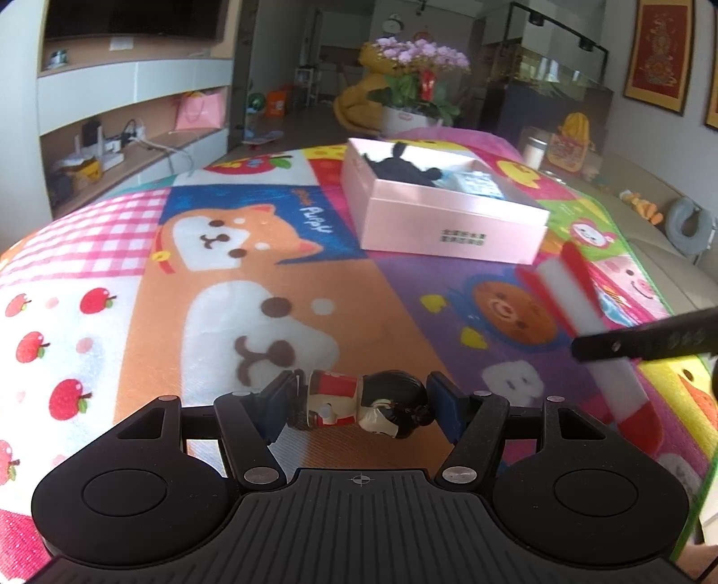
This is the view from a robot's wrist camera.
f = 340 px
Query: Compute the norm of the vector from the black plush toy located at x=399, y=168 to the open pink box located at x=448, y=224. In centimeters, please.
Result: 8.0
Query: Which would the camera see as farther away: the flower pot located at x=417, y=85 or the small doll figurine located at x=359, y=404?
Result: flower pot
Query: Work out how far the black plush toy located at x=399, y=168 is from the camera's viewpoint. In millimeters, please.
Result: 323
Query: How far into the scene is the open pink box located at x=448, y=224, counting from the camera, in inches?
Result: 11.7
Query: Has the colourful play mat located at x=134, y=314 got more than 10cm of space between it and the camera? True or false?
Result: true
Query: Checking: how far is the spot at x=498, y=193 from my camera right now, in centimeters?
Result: 35.0
